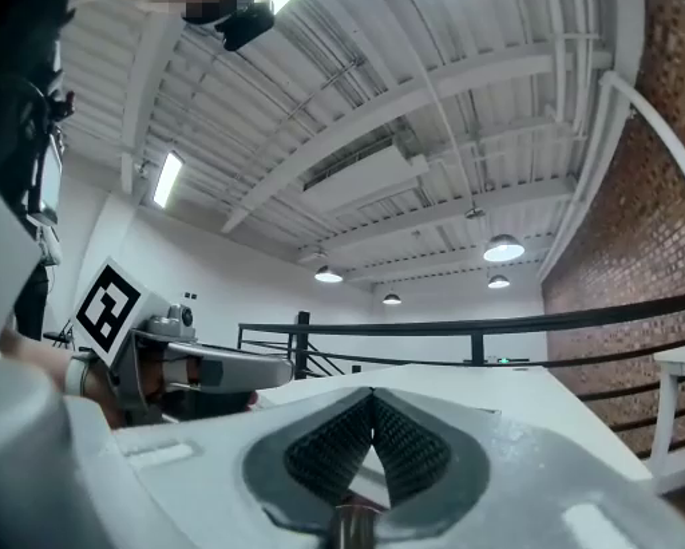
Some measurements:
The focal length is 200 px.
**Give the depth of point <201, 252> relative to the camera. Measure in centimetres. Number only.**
356

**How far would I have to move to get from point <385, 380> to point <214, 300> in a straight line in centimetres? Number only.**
398

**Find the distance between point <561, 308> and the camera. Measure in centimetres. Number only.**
272

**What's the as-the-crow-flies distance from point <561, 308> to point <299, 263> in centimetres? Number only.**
614

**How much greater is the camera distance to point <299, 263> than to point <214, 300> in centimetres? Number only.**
149

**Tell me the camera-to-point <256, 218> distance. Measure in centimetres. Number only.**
393

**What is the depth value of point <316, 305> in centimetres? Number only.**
527

